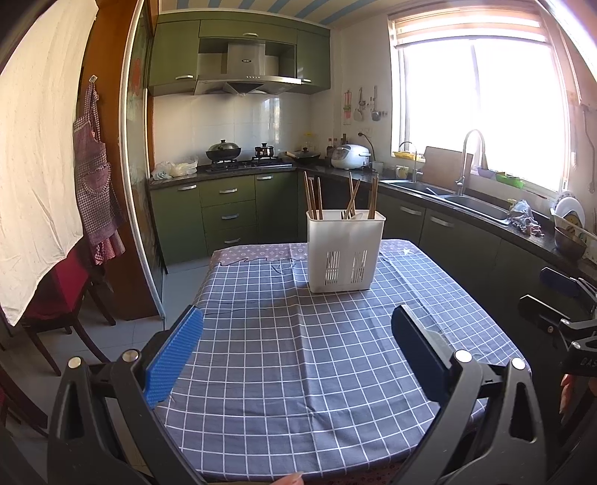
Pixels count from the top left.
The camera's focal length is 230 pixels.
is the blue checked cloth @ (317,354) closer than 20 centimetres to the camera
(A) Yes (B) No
B
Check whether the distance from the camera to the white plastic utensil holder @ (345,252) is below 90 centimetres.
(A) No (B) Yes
B
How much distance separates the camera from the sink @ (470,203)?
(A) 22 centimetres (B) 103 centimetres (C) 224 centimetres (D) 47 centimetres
B
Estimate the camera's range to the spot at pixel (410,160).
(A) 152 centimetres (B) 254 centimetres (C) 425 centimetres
A
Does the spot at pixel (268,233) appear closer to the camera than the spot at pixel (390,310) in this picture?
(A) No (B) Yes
A
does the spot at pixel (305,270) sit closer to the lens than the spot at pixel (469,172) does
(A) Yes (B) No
A
